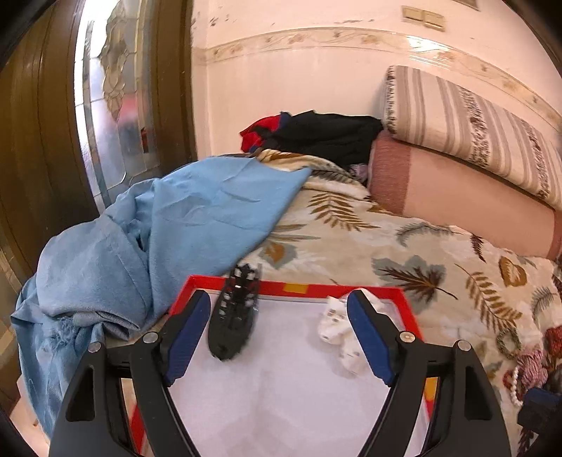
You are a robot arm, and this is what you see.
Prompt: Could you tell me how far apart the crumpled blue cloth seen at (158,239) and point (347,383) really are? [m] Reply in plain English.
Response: The estimated distance from point (347,383) to the crumpled blue cloth seen at (158,239) is 0.306 meters.

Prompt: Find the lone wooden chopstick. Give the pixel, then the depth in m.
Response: I can't answer that: there isn't a lone wooden chopstick in the photo.

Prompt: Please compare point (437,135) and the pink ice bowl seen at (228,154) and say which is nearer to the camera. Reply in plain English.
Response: I can't see the pink ice bowl here.

